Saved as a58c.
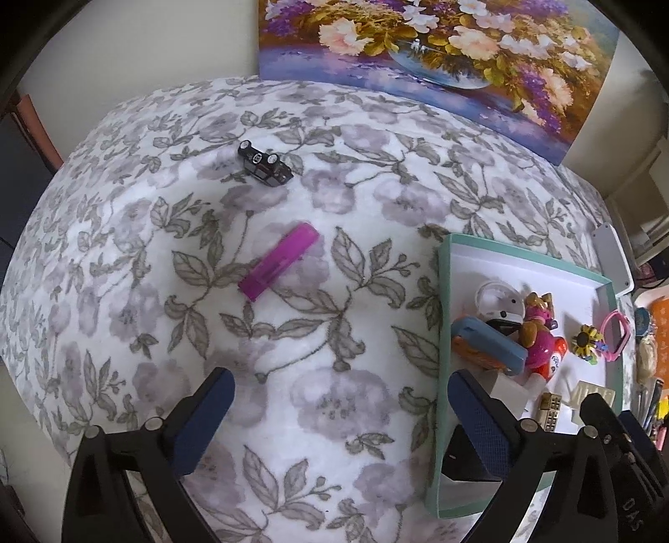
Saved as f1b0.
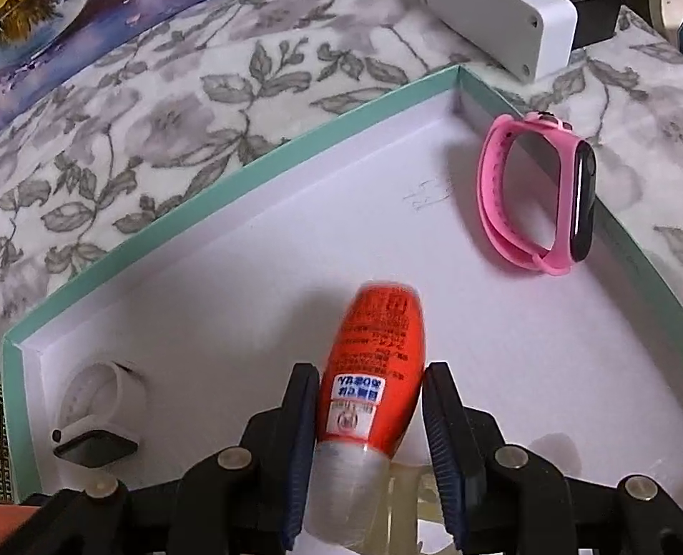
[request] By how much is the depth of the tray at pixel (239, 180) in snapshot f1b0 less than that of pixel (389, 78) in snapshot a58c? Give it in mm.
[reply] 105mm.
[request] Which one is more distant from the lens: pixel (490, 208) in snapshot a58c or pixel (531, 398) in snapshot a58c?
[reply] Pixel (490, 208) in snapshot a58c.
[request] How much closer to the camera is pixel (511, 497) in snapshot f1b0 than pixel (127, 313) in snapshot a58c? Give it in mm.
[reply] 113mm.
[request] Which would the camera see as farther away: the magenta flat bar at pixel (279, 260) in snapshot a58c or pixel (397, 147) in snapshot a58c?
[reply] Pixel (397, 147) in snapshot a58c.
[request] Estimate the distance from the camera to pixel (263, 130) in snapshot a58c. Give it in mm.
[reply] Around 273mm.
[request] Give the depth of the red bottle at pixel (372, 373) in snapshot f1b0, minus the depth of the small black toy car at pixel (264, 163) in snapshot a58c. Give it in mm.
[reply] -103mm.
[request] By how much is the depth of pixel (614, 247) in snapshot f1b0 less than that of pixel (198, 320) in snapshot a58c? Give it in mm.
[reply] 43mm.
